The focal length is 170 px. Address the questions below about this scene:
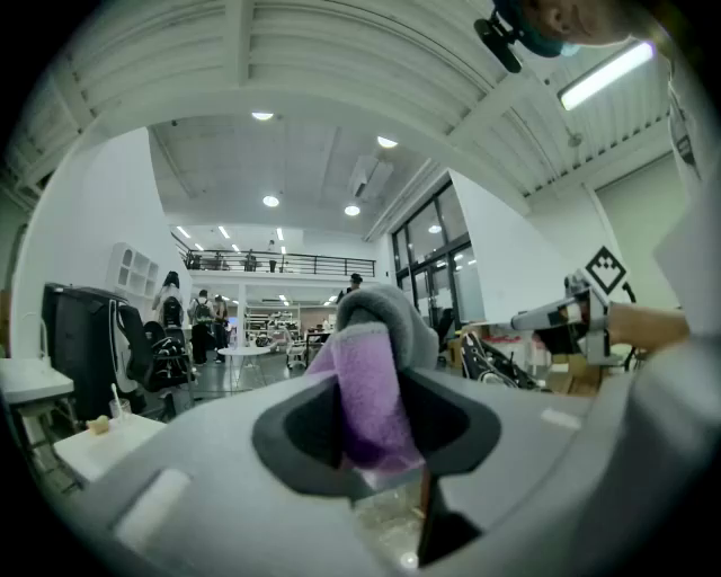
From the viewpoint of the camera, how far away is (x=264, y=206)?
577.0 centimetres

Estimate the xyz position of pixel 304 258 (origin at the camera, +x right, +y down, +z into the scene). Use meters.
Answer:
(-2.543, -1.064, 6.459)

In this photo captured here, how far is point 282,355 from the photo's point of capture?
4297 millimetres

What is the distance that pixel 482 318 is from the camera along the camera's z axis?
10.925ft

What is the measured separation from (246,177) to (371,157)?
4.251 metres

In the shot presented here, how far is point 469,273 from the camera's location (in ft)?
12.248

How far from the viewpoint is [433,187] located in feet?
13.974

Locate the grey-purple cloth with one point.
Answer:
(376, 372)

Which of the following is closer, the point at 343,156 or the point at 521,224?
the point at 521,224

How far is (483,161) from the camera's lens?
152.7 centimetres

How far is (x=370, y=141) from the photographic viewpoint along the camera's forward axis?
13.010ft

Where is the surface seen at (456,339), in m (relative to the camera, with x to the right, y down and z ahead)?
(1.596, 0.991, 2.803)

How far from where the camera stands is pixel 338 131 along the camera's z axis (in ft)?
11.815

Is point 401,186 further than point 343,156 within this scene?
Yes

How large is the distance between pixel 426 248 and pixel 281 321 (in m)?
5.382

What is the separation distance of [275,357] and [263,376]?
5.623 feet

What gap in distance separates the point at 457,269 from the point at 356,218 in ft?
16.605
